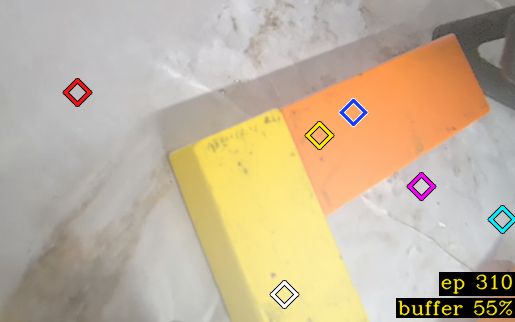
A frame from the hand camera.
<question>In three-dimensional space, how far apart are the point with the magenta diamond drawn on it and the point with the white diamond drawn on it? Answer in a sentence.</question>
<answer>distance from the point with the magenta diamond drawn on it to the point with the white diamond drawn on it is roughly 8.1 cm</answer>
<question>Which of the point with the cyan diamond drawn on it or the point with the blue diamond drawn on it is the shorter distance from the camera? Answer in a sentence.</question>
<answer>Of the point with the cyan diamond drawn on it and the point with the blue diamond drawn on it, the shallower in depth is the point with the blue diamond drawn on it.</answer>
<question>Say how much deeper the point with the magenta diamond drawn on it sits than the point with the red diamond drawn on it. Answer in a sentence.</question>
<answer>The depth gap between the point with the red diamond drawn on it and the farther point with the magenta diamond drawn on it is 7.3 cm.</answer>
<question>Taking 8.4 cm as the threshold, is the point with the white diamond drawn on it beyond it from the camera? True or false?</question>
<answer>True.</answer>
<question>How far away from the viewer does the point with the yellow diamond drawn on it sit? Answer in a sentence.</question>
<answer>The distance between the camera and the point with the yellow diamond drawn on it comes out to 12.7 cm.</answer>
